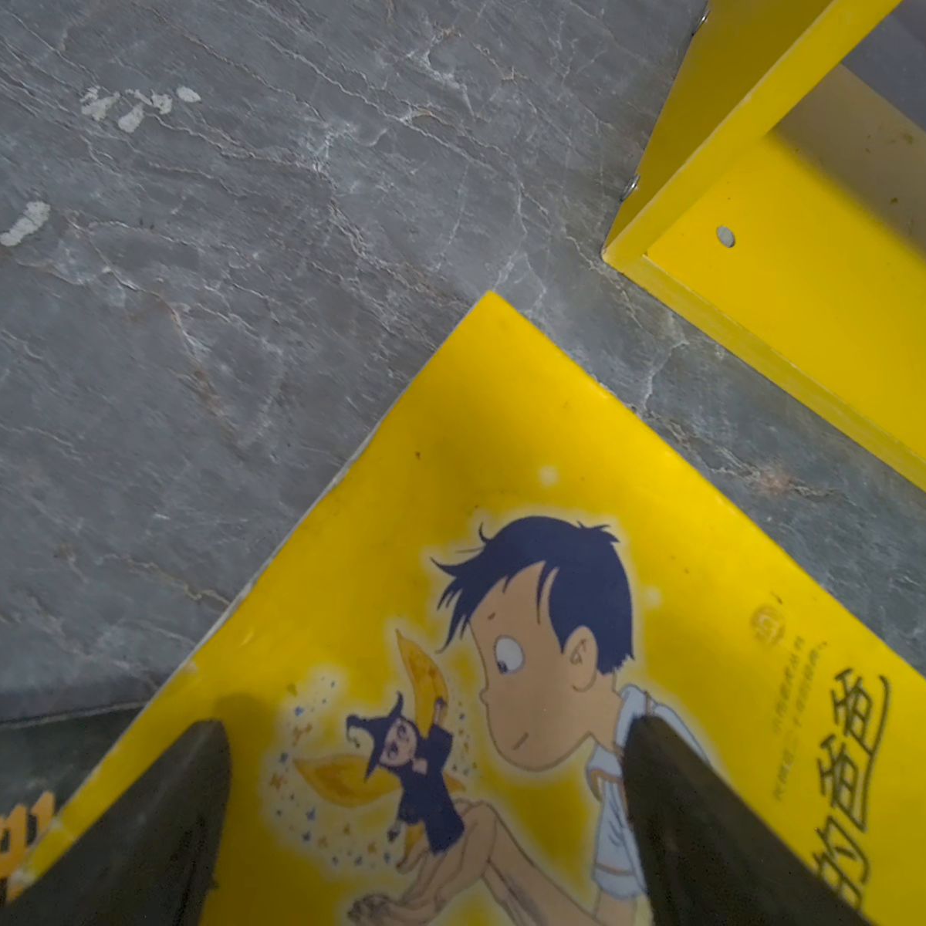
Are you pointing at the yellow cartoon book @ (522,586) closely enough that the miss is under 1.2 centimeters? No.
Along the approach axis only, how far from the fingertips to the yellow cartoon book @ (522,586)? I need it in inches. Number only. 1.4
